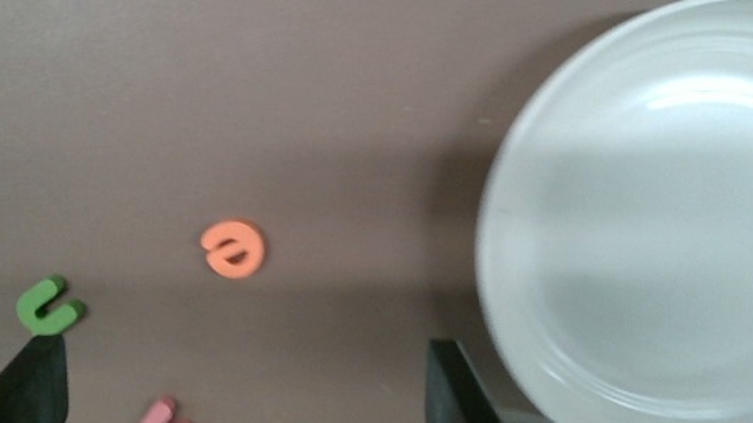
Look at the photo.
Input: How far forward, along the gripper's axis, is the plate located at (634, 247) from the tips of the jaws?
Output: 9.4 centimetres.
Input: What lateral correction lines the TCP up with the plate located at (634, 247)?
Output: 15.7 centimetres right.
